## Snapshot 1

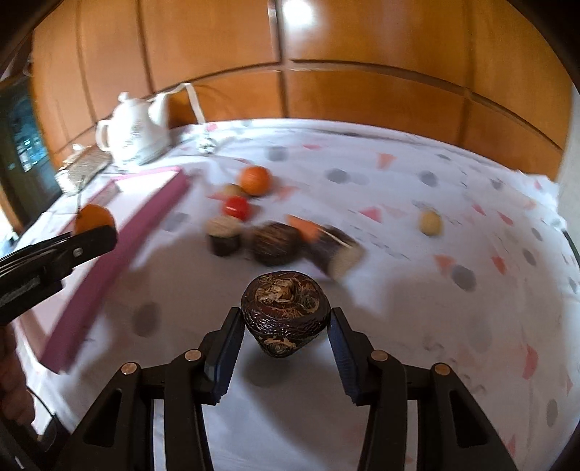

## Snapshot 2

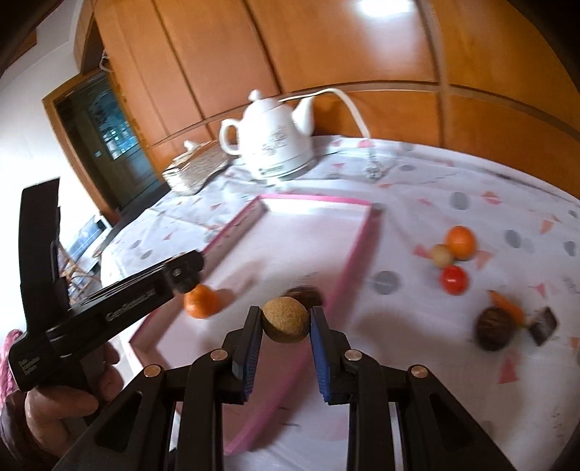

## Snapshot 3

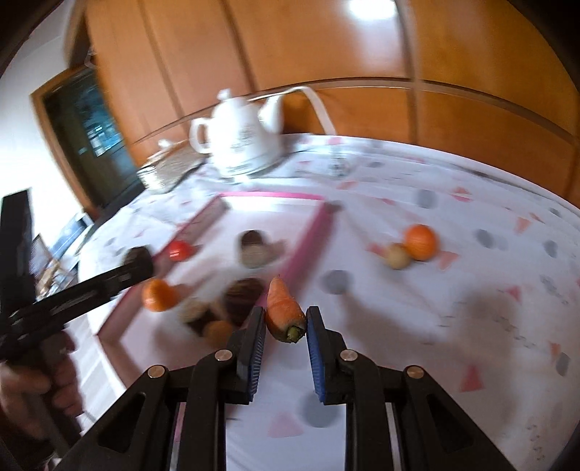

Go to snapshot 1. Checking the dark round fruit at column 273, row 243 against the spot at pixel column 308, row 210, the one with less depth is the dark round fruit at column 273, row 243.
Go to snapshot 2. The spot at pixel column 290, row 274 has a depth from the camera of 0.250 meters.
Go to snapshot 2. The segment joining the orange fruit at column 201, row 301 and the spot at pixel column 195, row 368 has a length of 0.167 meters.
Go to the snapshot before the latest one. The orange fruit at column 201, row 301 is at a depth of 0.225 meters.
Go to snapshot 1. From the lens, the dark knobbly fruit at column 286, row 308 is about 0.107 meters away.
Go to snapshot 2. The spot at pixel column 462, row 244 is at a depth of 0.180 meters.
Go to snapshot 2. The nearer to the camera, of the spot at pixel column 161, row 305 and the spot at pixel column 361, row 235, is the spot at pixel column 161, row 305.
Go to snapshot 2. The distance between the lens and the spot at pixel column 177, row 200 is 0.593 meters.
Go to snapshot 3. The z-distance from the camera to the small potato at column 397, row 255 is 0.199 meters.
